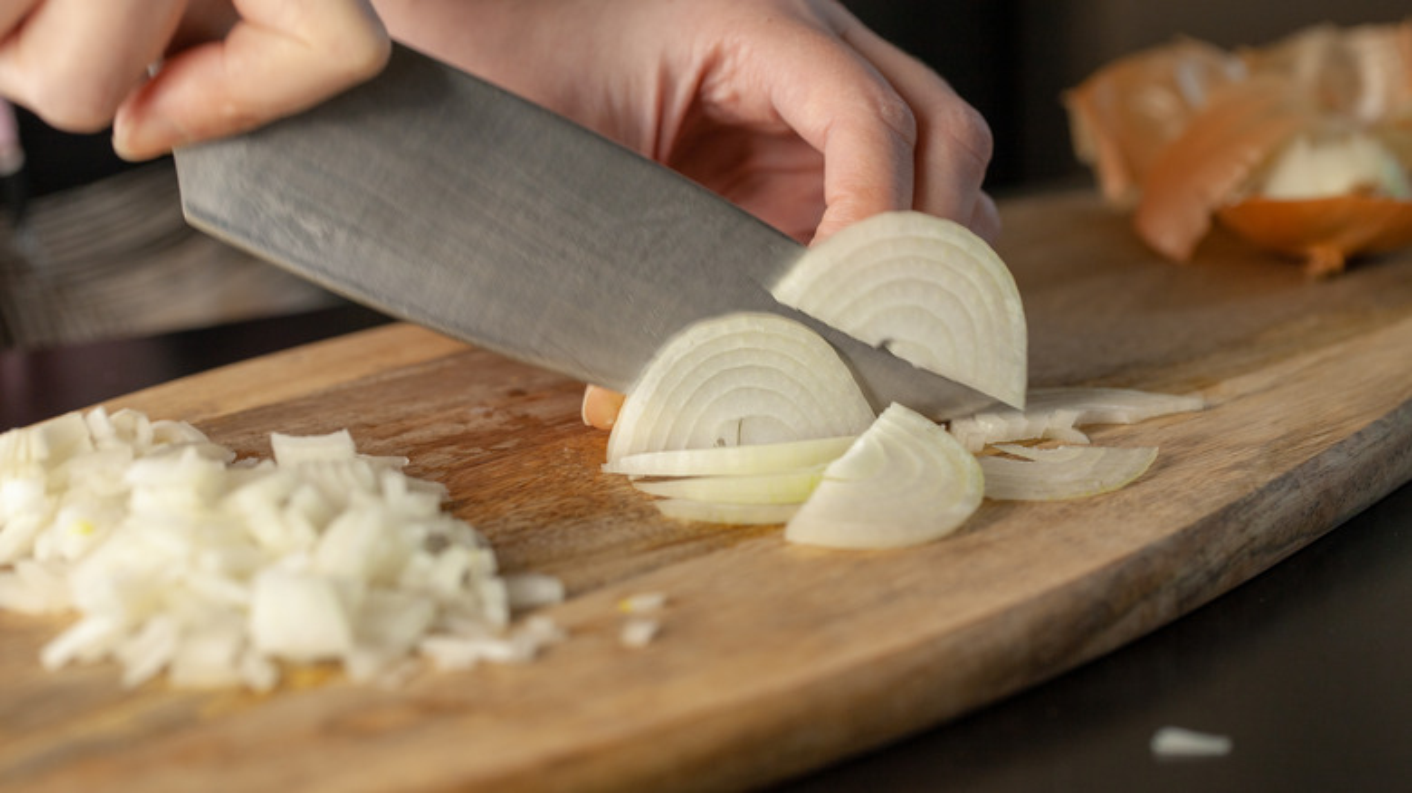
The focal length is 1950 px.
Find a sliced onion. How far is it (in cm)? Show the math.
Location: (739, 390)
Edge pixels: (623, 406), (851, 373)
Size in pixels = √((851 - 623)² + (406 - 373)²) = 230 px
Physical size ≈ 5.0 cm
Distance from the camera = focal length × physical size / size in pixels = 1950 × 5.0 / 230 = 42.4 cm
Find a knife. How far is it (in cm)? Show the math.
Location: (509, 227)
Edge pixels: (183, 147), (987, 401)
Size in pixels = √((987 - 183)² + (401 - 147)²) = 843 px
Physical size ≈ 18.2 cm
Distance from the camera = focal length × physical size / size in pixels = 1950 × 18.2 / 843 = 42.1 cm
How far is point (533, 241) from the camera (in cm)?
42.4
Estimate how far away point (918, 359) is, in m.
0.427
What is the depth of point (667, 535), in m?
0.395
